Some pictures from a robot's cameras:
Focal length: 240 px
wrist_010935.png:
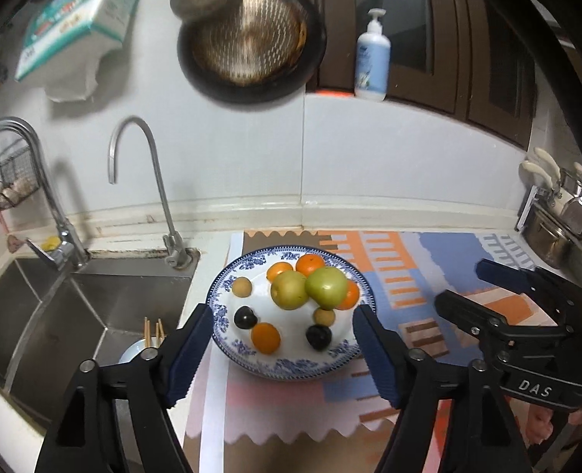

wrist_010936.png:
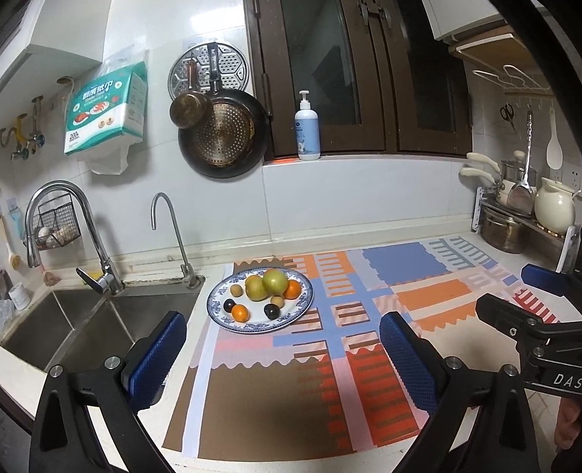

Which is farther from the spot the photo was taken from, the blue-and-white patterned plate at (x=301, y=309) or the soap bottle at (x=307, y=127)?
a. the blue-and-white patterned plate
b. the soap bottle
b.
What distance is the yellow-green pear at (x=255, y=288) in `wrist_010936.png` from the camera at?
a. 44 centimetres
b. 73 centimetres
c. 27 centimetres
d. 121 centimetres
a.
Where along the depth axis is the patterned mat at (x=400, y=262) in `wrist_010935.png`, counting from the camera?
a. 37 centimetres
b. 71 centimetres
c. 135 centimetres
a.
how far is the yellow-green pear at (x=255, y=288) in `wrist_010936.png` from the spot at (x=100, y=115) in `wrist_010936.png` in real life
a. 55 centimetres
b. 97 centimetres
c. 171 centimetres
a.
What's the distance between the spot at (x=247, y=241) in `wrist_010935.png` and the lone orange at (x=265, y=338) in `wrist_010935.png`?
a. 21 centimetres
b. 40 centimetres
a.
